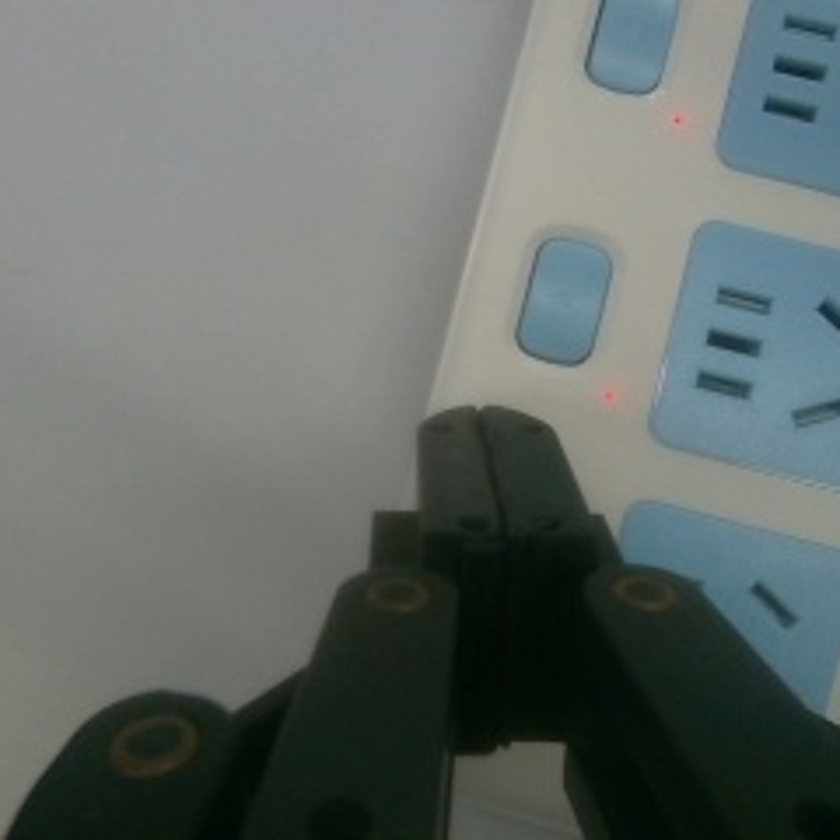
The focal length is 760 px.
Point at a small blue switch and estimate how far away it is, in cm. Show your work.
Pixel: (565, 288)
Edge pixels: (550, 362), (578, 242)
Apparent span = sqrt((578 - 550)^2 + (362 - 242)^2) = 123 px
True span ≈ 1.8 cm
Distance from the camera = focal length * true span / apparent span = 760 * 1.8 / 123 = 11.1 cm
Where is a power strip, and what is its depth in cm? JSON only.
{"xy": [715, 267], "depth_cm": 11.1}
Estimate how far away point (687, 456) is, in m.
0.110
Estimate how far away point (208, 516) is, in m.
0.141
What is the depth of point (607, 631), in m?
0.066
